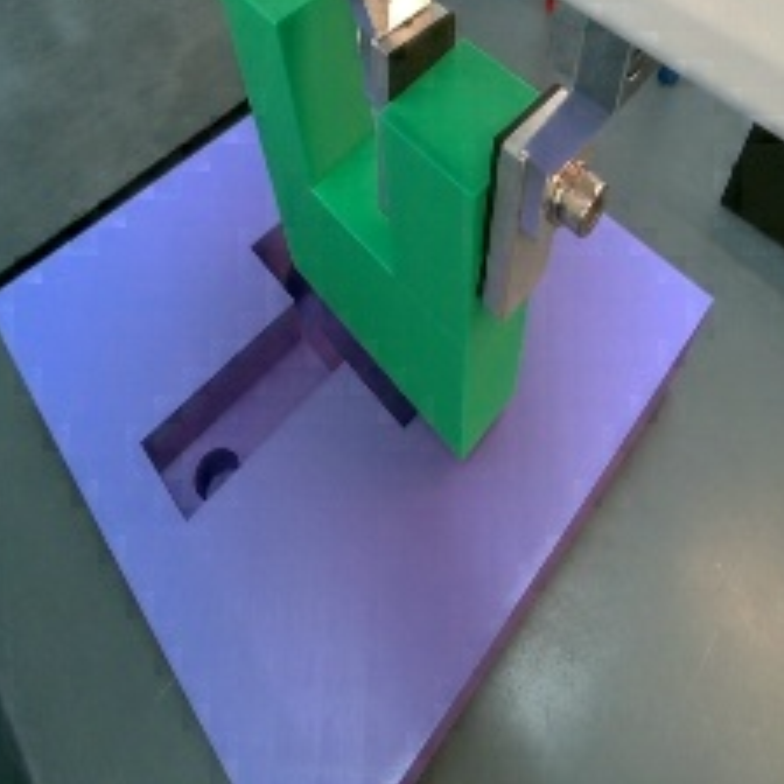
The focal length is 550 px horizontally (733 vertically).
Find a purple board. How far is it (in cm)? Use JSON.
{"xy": [337, 607], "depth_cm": 18.2}
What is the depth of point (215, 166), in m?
0.281
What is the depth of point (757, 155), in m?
0.318
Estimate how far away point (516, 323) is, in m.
0.173
